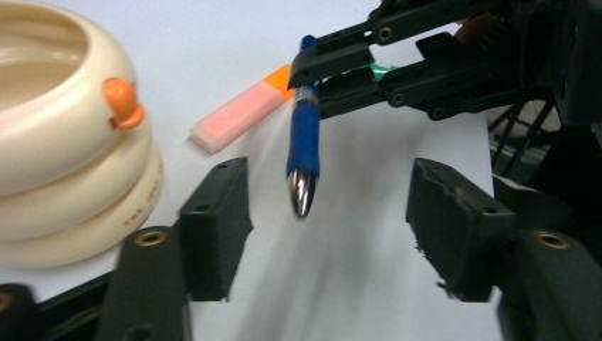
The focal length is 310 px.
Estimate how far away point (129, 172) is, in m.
0.151
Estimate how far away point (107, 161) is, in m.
0.137
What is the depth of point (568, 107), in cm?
12.0
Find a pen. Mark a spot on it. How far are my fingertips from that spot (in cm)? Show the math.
Where the fingertips would meet: pixel (327, 191), depth ~ 11.4 cm
Pen: pixel (304, 142), depth ~ 11.6 cm
Ahead = object depth - fingertip depth = 11.6 - 11.4 = 0.2 cm
Right of the fingertips ~ -0.8 cm
Down from the fingertips ~ -1.8 cm
Total distance = sqrt(ahead**2 + right**2 + down**2) = sqrt(0.2**2 + (-0.8)**2 + (-1.8)**2) = 2.0 cm
